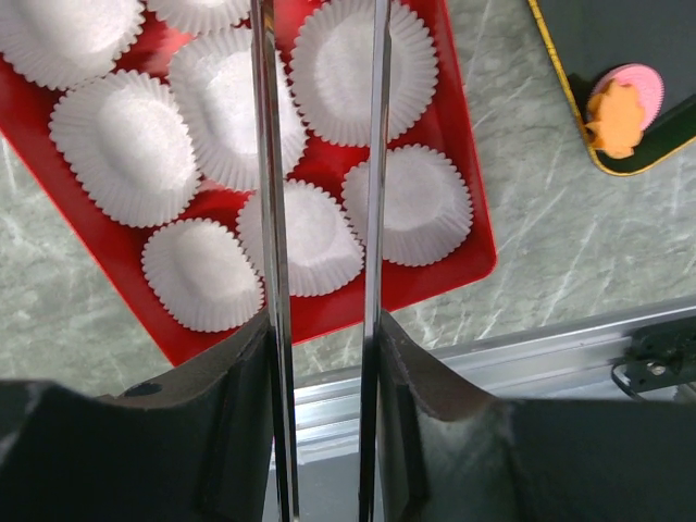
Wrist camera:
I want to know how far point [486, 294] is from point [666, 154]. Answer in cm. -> Straight line: 14.4 cm.
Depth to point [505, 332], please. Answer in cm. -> About 34.6 cm from the camera.
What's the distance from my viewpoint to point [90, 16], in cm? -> Maybe 19.9 cm.
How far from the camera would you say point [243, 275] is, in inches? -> Estimated at 10.6 in.
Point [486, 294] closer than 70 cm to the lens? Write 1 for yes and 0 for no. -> 1
